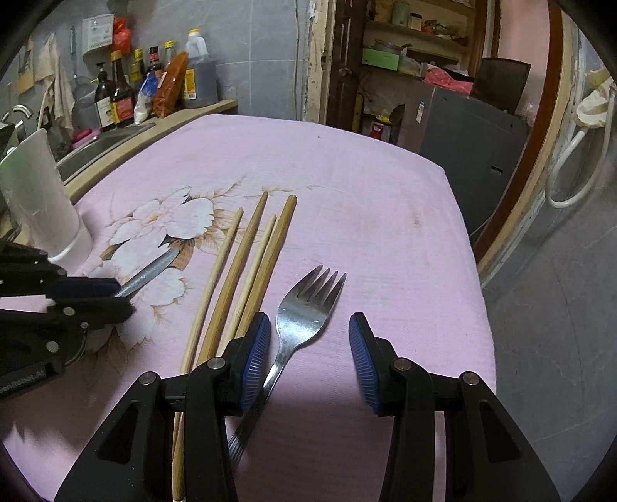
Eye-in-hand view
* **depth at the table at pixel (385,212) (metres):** 0.202
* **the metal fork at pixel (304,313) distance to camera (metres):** 0.123
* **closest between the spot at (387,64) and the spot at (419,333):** spot at (419,333)
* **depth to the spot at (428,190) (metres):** 0.242
